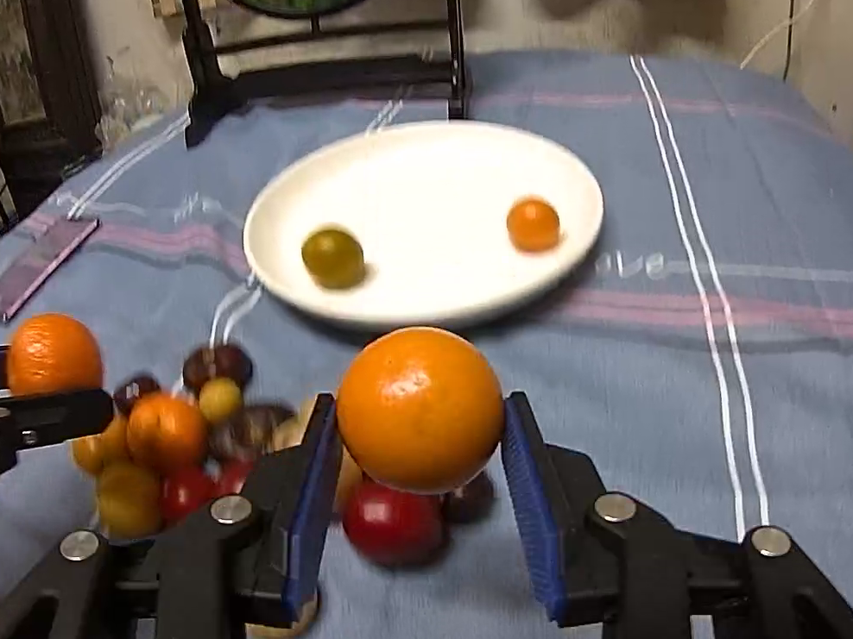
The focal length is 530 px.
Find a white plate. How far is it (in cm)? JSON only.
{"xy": [425, 195], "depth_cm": 42.3}
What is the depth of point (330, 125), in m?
0.58
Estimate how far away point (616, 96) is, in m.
0.55
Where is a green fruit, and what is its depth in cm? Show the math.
Pixel: (334, 258)
Opposite edges: (327, 228), (339, 289)
Size in pixels = √((339 - 327)² + (289 - 228)²) = 62 px
Actual size ≈ 3.9 cm
Depth = focal length · actual size / size in pixels = 530 · 3.9 / 62 = 33.3 cm
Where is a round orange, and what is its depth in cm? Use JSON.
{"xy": [166, 429], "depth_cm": 22.8}
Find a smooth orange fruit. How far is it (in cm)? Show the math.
Pixel: (420, 405)
Opposite edges: (337, 410), (502, 410)
Size in pixels = 502 - 337 = 165 px
Actual size ≈ 3.4 cm
Depth = focal length · actual size / size in pixels = 530 · 3.4 / 165 = 10.9 cm
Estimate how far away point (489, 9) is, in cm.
110.7
